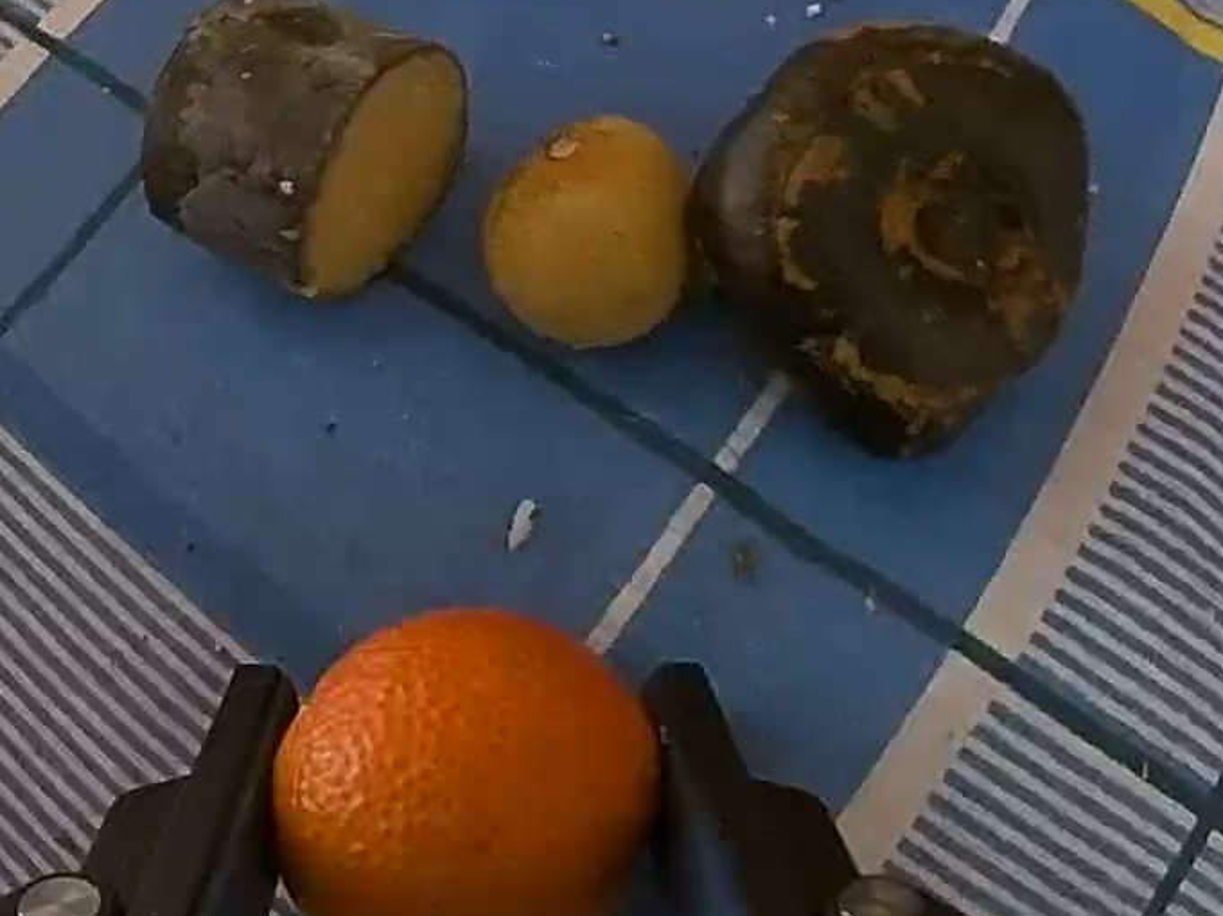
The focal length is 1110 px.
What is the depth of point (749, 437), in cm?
13.3
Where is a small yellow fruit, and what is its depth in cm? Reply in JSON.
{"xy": [582, 243], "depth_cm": 12.5}
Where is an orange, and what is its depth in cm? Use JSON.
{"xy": [464, 787], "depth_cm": 9.1}
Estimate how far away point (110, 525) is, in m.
0.141
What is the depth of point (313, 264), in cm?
12.7
